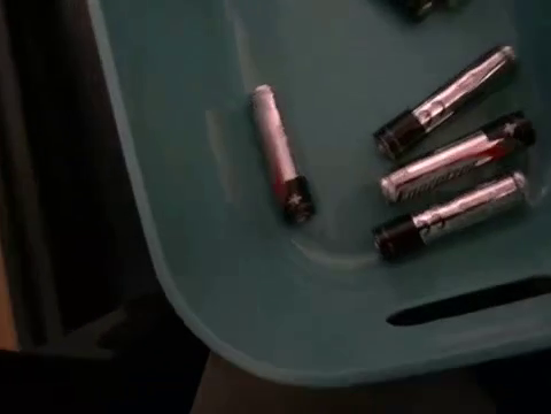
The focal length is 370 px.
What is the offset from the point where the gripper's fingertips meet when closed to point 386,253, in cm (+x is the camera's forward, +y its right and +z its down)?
(0.1, 1.7, -0.6)

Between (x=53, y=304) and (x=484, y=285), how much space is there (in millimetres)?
136

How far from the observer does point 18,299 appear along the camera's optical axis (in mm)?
136

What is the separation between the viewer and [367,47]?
0.393 feet

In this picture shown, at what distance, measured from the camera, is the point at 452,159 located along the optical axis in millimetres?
105

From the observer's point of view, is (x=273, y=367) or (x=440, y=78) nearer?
(x=273, y=367)

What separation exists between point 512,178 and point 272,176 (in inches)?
2.79

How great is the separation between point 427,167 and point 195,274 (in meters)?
0.07

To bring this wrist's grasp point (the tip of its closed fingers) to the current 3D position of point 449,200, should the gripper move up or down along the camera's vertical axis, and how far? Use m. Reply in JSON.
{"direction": "up", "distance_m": 0.022}

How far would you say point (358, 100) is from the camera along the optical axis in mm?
120

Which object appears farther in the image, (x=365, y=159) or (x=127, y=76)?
(x=365, y=159)

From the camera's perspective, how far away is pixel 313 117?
123 millimetres

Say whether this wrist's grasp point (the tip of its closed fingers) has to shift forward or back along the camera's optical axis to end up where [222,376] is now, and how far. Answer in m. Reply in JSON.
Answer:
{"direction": "forward", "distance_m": 0.020}

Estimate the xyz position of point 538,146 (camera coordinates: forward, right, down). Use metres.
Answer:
(0.102, 0.076, -0.017)

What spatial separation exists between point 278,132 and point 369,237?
4.5 cm

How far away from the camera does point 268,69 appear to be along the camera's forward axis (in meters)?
0.13

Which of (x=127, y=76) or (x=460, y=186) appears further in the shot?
(x=460, y=186)

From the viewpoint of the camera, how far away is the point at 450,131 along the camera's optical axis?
0.11 metres

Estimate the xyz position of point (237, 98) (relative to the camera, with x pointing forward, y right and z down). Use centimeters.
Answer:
(12.7, -1.3, -3.7)

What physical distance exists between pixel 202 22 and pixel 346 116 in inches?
2.17

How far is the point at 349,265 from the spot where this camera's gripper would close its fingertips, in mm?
10

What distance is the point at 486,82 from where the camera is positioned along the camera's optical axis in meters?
0.10

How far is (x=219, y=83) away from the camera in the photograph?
0.399 ft

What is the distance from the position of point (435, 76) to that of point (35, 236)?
0.15m

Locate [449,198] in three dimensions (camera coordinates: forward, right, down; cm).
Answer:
(10.8, 5.2, -0.3)

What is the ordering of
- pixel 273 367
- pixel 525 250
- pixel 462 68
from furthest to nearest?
pixel 462 68 → pixel 525 250 → pixel 273 367

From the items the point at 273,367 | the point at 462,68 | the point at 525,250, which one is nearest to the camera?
the point at 273,367
